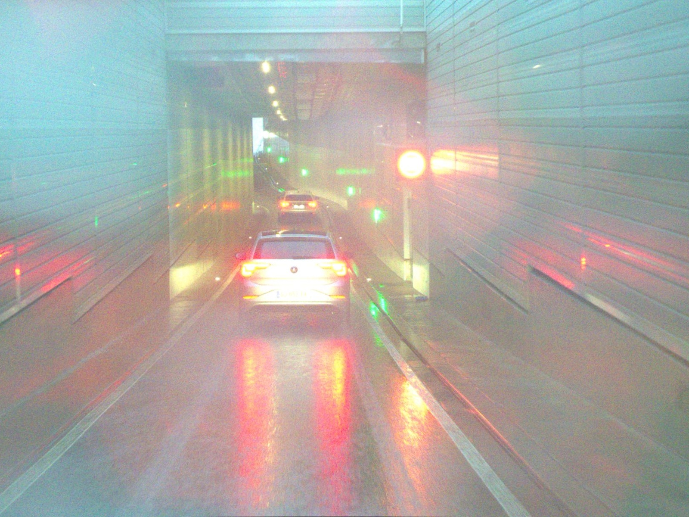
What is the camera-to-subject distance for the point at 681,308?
31.7ft

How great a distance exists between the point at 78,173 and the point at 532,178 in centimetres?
484

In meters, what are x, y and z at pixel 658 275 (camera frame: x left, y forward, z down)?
(-2.14, 10.07, 0.12)

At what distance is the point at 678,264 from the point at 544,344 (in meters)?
5.79

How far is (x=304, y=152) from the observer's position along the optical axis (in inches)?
832

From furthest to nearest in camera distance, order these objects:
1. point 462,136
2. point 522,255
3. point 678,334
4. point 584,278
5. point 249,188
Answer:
point 462,136
point 249,188
point 522,255
point 584,278
point 678,334

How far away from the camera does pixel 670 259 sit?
9.93 m

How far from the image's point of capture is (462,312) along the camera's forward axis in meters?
24.0

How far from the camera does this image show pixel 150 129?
74.0 feet

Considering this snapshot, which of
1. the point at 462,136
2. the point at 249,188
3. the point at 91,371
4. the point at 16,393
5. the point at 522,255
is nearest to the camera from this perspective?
the point at 16,393

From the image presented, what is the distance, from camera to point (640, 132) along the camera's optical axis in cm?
1077

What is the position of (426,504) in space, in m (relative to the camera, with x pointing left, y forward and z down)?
(-0.48, 8.62, 1.42)

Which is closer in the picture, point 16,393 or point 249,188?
point 16,393

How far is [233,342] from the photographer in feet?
69.2

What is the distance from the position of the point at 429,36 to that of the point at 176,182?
5.40 m

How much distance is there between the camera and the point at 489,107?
64.4 ft

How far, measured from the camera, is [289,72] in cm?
3349

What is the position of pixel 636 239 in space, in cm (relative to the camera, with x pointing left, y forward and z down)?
(-218, 1106, -14)

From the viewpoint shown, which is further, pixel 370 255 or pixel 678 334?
pixel 370 255

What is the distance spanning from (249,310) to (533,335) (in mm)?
5907

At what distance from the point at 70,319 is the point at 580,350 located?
5.12 meters

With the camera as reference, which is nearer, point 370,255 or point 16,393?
point 16,393

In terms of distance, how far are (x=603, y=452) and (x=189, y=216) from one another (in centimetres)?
1978
